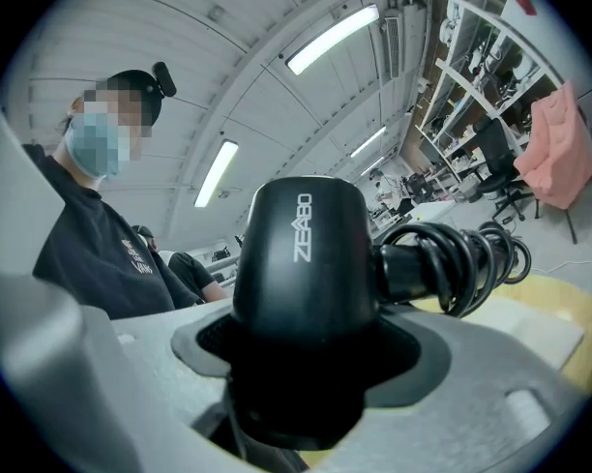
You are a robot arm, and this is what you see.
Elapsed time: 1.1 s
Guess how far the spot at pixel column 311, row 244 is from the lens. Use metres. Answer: 0.08
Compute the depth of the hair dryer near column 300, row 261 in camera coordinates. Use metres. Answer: 0.08
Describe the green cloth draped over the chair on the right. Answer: The cloth draped on the right is pink, not green.
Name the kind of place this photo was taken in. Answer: It looks like an indoor workshop or lab with shelves, office chairs and long ceiling lights.
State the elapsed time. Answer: 1.1 s
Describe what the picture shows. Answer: A fisheye view shows a black ZEABO-branded device with a coiled black cable up close, with a person in a face mask and dark top on the left and a cluttered workshop-like room behind.
